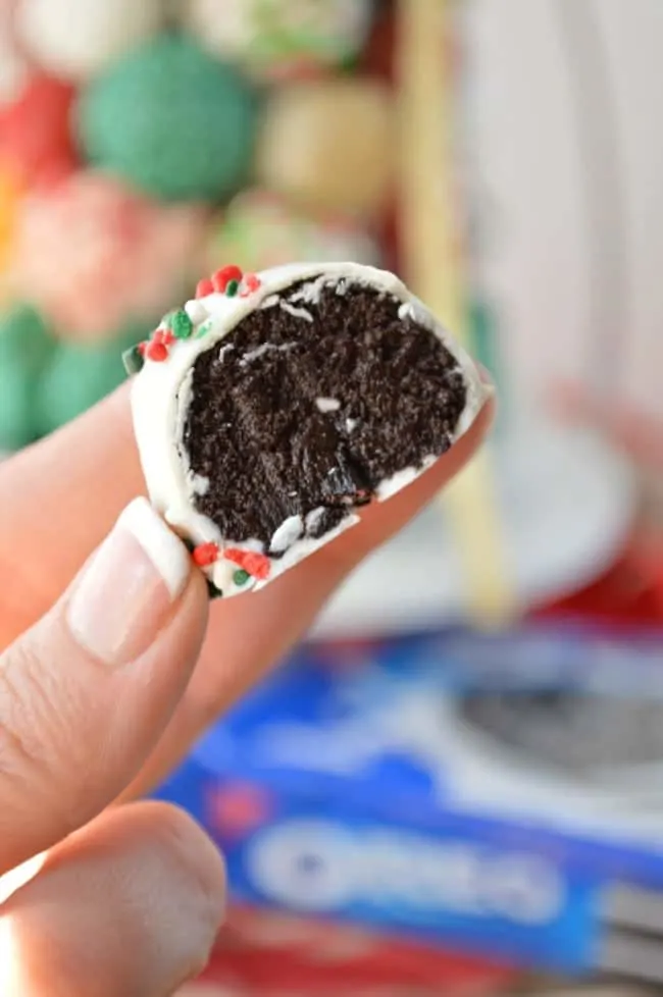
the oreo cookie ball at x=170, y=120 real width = 28 millimeters
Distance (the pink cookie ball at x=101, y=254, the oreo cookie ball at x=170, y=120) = 24 millimeters
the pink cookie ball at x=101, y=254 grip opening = 30 millimeters
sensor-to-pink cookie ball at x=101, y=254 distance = 310 millimeters
